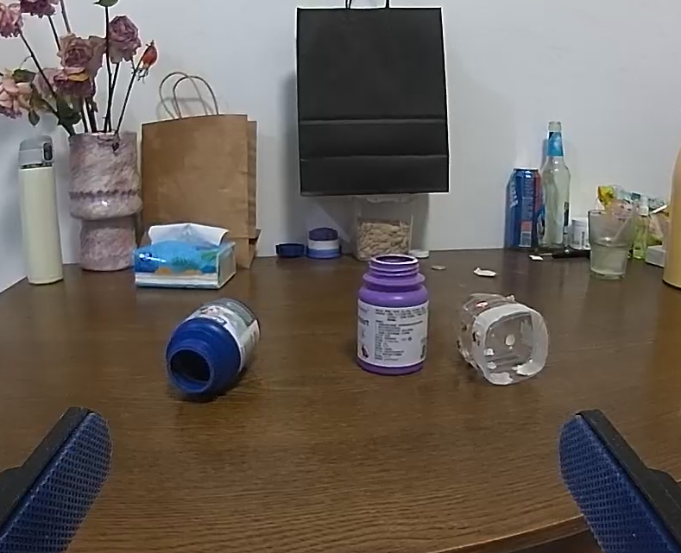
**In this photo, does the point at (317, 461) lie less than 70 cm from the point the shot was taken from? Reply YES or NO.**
YES.

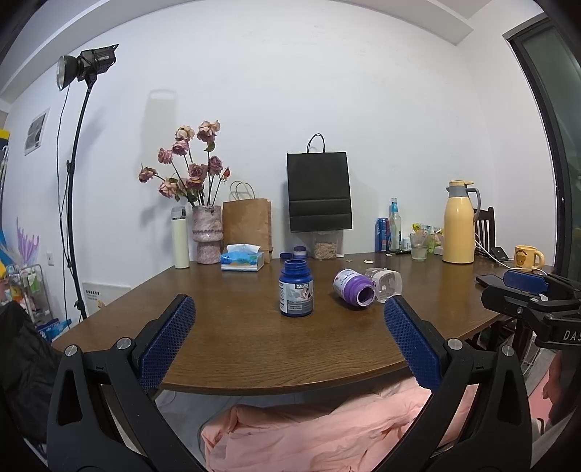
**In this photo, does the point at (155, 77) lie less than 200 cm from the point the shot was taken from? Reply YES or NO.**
YES.

